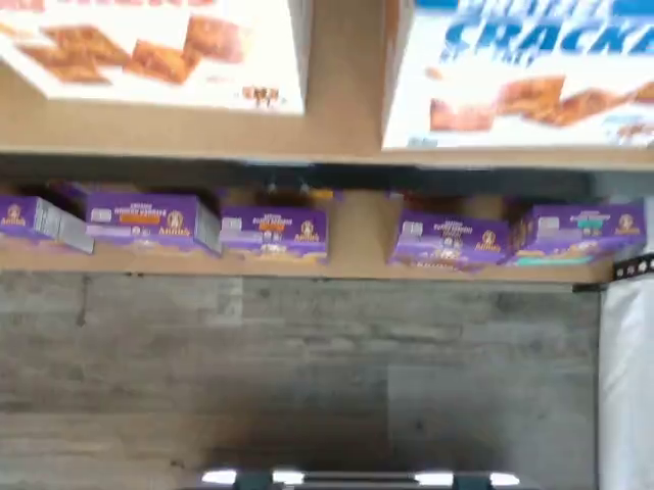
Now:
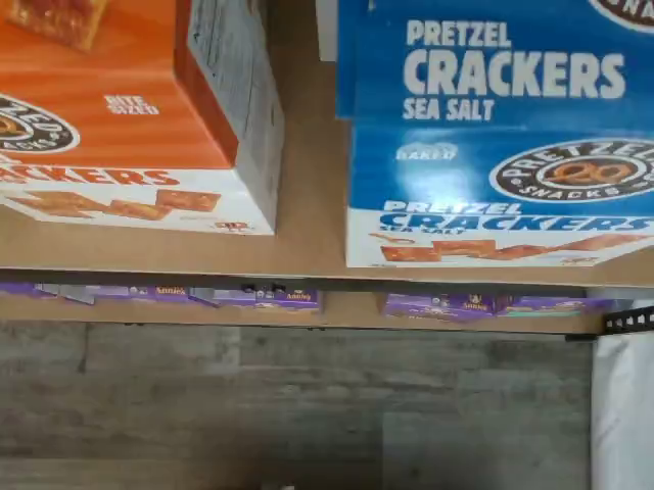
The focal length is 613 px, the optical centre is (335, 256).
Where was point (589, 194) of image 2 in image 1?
out of view
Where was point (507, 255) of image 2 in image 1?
[567, 115]
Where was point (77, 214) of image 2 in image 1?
[94, 77]
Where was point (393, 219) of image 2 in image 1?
[461, 35]
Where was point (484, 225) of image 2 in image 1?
[562, 43]
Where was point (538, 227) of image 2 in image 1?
[620, 47]
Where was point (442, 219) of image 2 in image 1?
[519, 31]
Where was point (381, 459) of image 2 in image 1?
[387, 412]
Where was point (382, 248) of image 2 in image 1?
[432, 103]
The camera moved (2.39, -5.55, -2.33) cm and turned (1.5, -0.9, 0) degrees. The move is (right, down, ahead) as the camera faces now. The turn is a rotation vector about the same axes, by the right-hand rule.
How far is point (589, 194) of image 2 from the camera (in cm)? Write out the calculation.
In image 1: out of view, so can't triangulate
Depth by eye ≈ 19.9 cm
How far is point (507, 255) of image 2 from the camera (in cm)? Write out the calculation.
In image 1: (567, 115)
Lens distortion: small
Without the rotation = (567, 115) rotated by (-1.5, 0.9, 0) degrees = (577, 131)
Shift in y = 131 - 255 = -124 px
Pixels from centre = 131 - 256 = -125 px
Depth = (focal length × move down - pixels from centre × move ahead) / shift = (613 × (-5.55) - (-125) × (-2.33)) / (-124) = (-3402.15 - 291.25) / (-124) = -3693.4 / (-124) = 29.8 cm
